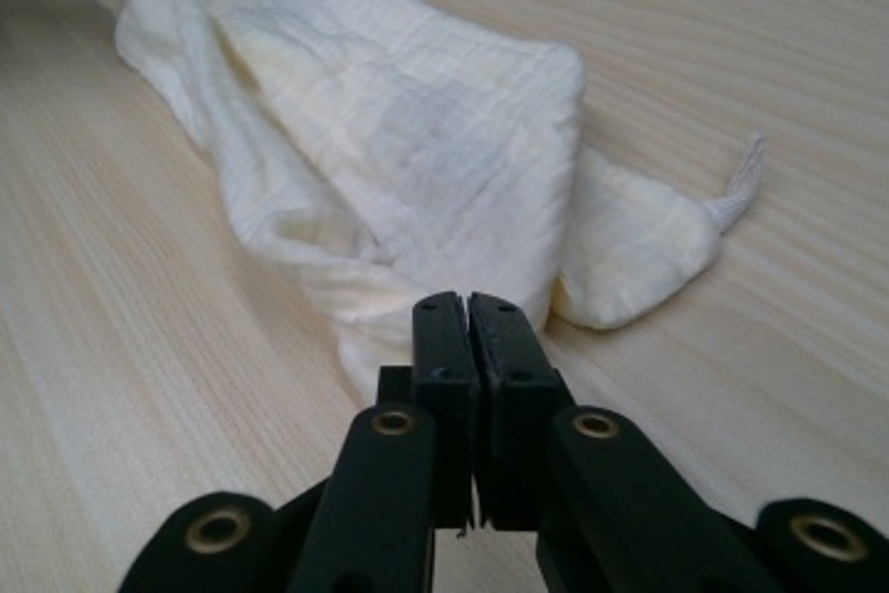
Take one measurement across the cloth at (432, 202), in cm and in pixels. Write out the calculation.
True span ≈ 16.3 cm
Edges: (225, 202), (749, 202)
Span in pixels = 749 − 225 = 524 px
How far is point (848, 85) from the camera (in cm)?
17.9
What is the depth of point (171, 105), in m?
0.220
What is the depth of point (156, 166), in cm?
20.4
